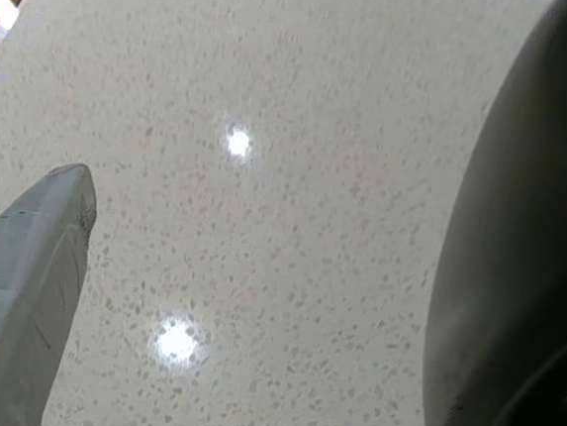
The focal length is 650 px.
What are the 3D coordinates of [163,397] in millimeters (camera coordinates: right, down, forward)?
(-55, 84, 293)

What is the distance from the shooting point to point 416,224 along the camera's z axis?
0.319 m

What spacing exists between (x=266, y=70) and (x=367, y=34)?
0.066 metres

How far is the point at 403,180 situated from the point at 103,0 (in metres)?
0.272

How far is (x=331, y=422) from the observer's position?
0.899 feet

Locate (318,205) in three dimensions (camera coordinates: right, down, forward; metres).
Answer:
(0.017, -0.004, 0.337)

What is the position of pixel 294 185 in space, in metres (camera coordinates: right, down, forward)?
(0.005, -0.015, 0.346)

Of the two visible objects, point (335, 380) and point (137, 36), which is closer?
point (335, 380)

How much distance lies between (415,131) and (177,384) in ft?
0.592

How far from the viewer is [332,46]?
0.399 meters

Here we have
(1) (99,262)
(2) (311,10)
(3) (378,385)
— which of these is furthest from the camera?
(2) (311,10)

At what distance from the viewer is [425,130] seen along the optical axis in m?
0.350

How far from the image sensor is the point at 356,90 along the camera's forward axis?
1.233ft

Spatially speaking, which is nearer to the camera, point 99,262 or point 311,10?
point 99,262

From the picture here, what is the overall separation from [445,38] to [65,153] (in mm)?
237

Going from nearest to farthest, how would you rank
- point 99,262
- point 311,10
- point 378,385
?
point 378,385 → point 99,262 → point 311,10

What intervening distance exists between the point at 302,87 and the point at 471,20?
10.9 cm

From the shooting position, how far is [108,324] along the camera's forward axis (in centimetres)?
31.9

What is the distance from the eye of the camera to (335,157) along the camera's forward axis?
0.352m

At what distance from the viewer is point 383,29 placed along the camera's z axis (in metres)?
0.399

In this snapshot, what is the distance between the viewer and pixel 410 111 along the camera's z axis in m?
0.360

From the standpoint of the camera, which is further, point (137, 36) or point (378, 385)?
point (137, 36)

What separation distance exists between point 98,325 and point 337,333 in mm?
119
